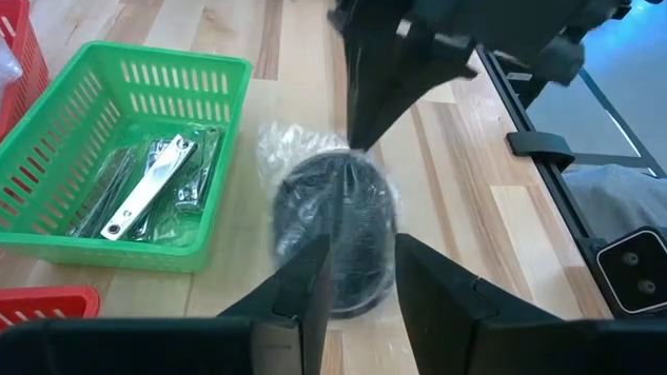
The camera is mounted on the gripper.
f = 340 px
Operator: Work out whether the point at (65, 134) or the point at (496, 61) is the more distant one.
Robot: Comparing how far the point at (65, 134) and the point at (496, 61) are from the camera, the farther is the point at (496, 61).
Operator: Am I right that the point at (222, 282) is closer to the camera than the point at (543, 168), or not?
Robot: yes
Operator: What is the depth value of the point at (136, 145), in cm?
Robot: Looking through the camera, the point at (136, 145) is about 24.3 cm away.
